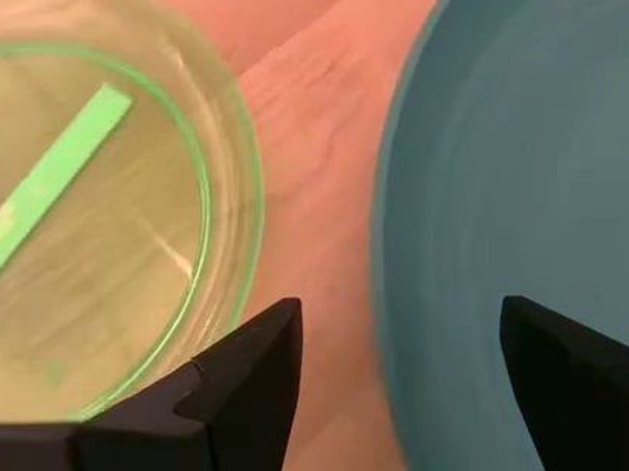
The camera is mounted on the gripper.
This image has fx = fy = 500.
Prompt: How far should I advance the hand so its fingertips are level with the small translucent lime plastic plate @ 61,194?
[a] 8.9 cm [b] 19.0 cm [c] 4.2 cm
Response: [c]

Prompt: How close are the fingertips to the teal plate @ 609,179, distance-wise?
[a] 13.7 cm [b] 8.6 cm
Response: [b]

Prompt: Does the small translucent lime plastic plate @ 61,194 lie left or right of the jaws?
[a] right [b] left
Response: [b]

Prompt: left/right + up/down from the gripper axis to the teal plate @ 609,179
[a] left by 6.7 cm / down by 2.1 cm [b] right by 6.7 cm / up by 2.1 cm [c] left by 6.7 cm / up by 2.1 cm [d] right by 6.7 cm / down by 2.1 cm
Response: [b]

